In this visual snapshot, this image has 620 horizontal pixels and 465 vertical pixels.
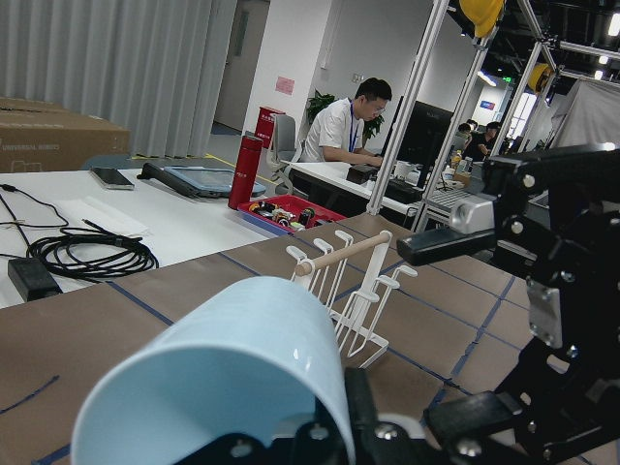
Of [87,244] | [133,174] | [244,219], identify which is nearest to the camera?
[87,244]

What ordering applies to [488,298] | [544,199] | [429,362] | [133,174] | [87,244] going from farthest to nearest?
1. [133,174]
2. [488,298]
3. [87,244]
4. [429,362]
5. [544,199]

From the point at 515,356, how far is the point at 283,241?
0.526 m

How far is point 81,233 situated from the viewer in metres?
0.941

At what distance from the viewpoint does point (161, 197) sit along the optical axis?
1298 millimetres

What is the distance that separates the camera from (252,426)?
6.91 inches

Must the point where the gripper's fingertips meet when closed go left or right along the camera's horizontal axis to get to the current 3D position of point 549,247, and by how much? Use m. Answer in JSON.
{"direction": "right", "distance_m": 0.088}

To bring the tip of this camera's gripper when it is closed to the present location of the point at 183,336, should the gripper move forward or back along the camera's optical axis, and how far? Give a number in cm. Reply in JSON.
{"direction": "back", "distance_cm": 3.5}

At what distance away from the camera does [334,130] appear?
270.2 centimetres

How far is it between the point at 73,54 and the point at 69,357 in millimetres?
3524

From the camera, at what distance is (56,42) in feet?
10.549

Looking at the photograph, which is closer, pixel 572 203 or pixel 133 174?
pixel 572 203

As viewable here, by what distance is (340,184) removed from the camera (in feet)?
6.958

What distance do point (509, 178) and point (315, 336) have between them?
0.335ft

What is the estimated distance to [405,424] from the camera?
0.255m

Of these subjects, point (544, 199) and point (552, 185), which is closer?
point (552, 185)

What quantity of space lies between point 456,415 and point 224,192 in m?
1.266

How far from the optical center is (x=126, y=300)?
0.643 metres

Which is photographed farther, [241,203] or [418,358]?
[241,203]

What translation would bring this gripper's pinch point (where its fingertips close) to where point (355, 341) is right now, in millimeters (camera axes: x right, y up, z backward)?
(55, -111, -548)

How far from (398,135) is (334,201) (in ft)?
2.864

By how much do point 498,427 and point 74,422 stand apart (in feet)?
1.300

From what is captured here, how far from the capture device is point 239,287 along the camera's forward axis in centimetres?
17.1

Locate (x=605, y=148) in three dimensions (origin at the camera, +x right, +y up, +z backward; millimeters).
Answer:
(125, 37, -191)

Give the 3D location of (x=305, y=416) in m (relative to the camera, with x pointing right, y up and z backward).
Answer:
(-0.002, -0.058, -0.142)

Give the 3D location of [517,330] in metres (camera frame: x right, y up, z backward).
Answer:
(0.421, -0.197, -0.920)

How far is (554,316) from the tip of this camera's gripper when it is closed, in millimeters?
103
